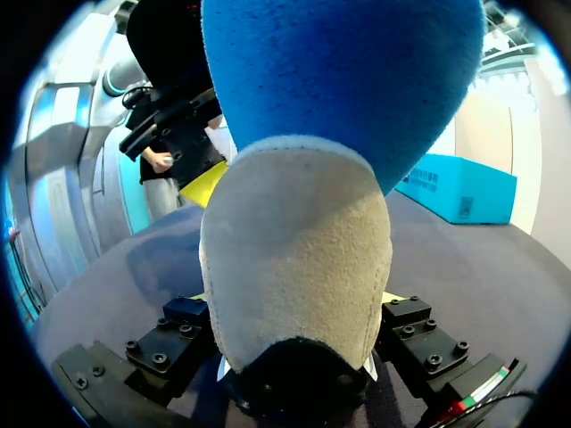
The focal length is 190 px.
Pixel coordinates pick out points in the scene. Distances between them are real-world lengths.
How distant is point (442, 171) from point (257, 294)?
454mm

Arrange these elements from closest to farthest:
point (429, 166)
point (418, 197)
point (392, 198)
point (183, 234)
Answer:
1. point (183, 234)
2. point (429, 166)
3. point (418, 197)
4. point (392, 198)

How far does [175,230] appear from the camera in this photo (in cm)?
29.0

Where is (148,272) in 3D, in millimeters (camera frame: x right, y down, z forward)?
(-185, 65, 171)

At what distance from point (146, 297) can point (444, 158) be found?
1.818 ft

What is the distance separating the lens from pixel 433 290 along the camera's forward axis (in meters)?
0.144

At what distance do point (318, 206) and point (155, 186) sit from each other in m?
1.012

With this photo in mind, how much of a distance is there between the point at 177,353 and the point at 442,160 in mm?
492

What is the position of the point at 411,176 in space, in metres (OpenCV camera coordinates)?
(0.336, -0.126, 0.472)

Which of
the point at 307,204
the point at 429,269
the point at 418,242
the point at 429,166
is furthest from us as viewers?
the point at 429,166

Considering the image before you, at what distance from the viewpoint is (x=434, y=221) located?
0.313 metres

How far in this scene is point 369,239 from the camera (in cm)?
5.8

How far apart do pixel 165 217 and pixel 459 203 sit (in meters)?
0.649

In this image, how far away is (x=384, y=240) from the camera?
61 mm

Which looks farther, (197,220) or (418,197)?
(418,197)

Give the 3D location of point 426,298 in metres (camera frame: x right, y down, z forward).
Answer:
(0.121, 0.074, 0.136)

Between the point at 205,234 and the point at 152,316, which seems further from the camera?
the point at 152,316

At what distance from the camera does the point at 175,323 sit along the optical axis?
0.204ft

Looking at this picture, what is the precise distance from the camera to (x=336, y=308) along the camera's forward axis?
0.052 meters

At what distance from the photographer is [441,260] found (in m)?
0.187

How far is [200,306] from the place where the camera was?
0.243ft

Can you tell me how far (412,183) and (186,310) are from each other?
580mm

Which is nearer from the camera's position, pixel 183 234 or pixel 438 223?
pixel 183 234
